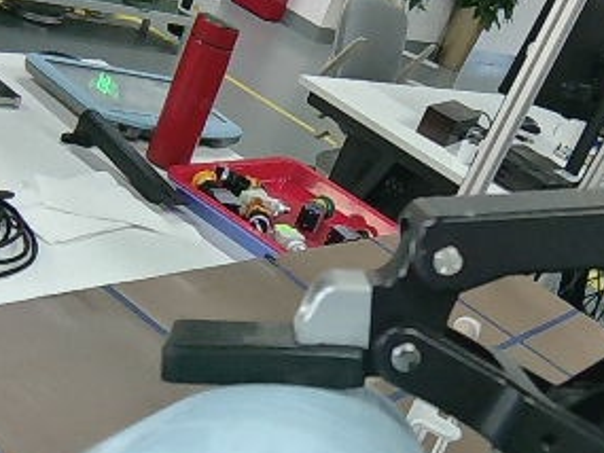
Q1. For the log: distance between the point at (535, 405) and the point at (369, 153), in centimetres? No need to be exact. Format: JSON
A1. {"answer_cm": 212}

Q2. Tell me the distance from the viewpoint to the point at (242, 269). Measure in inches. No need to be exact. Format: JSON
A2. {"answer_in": 41}

